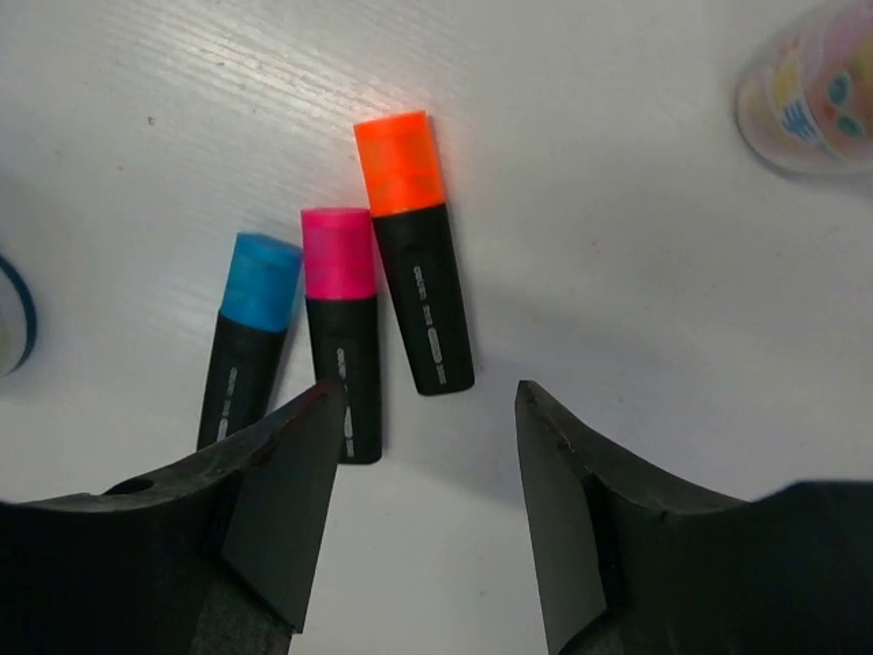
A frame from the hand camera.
Prompt: Need the farther of the blue-capped black marker at pixel (x=255, y=310) and the pink-capped bottle at pixel (x=805, y=96) from the camera.
(A) the pink-capped bottle
(B) the blue-capped black marker
Response: B

Prompt: Estimate the actual length of the orange-capped marker at pixel (x=396, y=143).
(A) 48 millimetres
(B) 103 millimetres
Response: B

Prompt: would the orange-capped marker at pixel (x=396, y=143) be more than 10 millimetres across
(A) No
(B) Yes
Response: B

